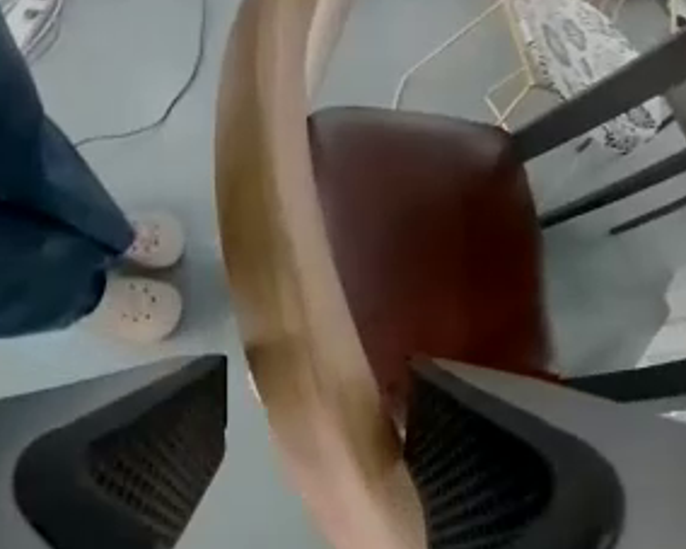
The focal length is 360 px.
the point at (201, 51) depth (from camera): 0.787 meters
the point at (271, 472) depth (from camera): 0.733 meters
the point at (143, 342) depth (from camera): 0.663 meters
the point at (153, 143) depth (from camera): 0.726 meters
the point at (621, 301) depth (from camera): 1.124 meters
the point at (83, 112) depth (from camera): 0.667 meters
